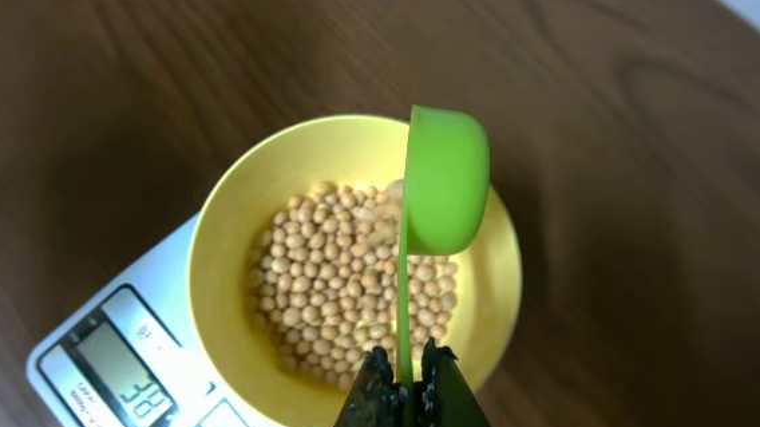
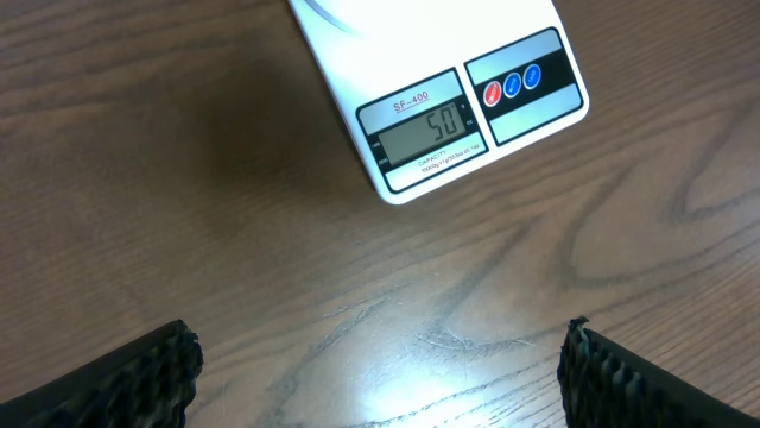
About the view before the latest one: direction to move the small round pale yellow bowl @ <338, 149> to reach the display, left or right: left
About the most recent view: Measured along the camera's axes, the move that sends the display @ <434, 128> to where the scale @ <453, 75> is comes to 0.5 inches to the right, 1.3 inches up and 0.0 inches forward.
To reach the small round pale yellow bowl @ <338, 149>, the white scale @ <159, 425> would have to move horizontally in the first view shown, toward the right.
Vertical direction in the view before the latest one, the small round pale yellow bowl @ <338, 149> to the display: down.
